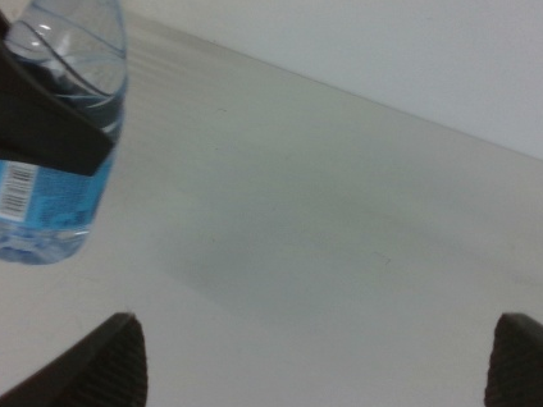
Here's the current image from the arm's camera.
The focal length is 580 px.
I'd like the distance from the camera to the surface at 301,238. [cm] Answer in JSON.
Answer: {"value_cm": 50.2}
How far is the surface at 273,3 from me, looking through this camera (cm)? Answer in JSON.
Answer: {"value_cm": 66.9}
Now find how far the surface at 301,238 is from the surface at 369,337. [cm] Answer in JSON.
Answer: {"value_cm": 11.4}
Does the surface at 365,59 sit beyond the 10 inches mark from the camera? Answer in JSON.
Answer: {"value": true}
